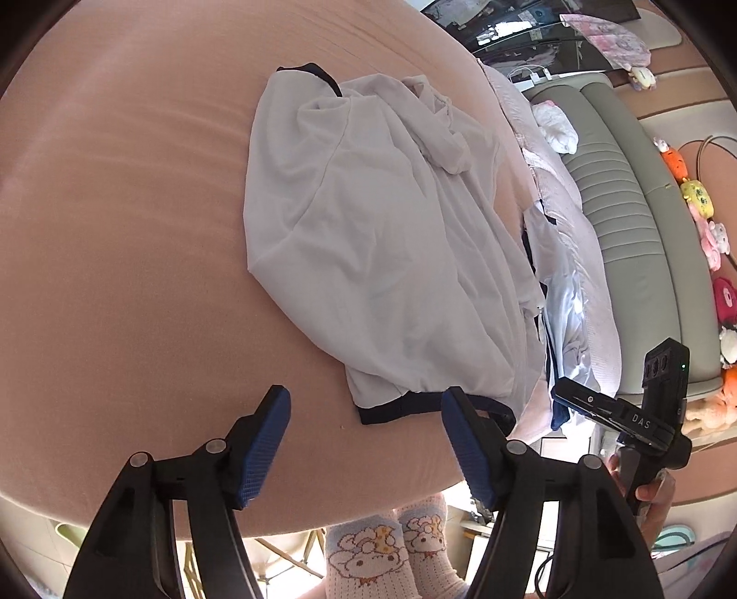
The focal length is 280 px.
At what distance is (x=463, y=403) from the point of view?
9.4cm

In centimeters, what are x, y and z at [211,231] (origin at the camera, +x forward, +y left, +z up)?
(12.9, 8.0, 4.2)

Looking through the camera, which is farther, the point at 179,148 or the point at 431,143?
the point at 431,143

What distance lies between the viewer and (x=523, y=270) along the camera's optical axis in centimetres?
27.5

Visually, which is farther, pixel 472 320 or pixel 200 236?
pixel 472 320

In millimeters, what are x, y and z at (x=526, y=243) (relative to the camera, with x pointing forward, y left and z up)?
(386, -254, 105)

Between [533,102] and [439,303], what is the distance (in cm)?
124.7

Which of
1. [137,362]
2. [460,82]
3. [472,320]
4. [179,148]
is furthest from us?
[460,82]

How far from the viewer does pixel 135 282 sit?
0.102 m

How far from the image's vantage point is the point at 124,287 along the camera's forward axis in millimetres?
98

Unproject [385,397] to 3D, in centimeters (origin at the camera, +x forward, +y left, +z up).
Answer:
(15.7, -1.2, -4.9)

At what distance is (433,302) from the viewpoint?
172 mm

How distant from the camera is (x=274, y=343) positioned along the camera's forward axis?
0.140m

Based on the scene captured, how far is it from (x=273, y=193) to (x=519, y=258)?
256 millimetres

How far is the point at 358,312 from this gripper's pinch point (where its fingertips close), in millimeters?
40

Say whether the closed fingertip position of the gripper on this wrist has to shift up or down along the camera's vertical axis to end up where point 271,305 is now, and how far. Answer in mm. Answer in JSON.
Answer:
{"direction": "up", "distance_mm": 37}

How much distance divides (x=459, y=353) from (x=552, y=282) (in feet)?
0.968

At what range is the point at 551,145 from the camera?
0.733 m

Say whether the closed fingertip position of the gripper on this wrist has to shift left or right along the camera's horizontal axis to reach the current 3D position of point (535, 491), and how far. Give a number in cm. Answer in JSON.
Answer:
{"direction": "right", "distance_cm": 4.4}

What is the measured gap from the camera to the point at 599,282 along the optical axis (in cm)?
59.8

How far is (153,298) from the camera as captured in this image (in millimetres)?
107

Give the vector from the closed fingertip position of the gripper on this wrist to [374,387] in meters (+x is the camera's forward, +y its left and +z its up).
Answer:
(0.025, -0.006, -0.008)

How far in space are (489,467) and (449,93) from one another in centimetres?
54.7

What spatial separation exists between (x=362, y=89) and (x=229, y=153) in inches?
5.69

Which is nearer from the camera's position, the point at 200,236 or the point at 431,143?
the point at 200,236

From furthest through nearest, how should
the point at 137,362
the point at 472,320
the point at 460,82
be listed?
the point at 460,82
the point at 472,320
the point at 137,362

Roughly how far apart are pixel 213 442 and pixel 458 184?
28.1 cm
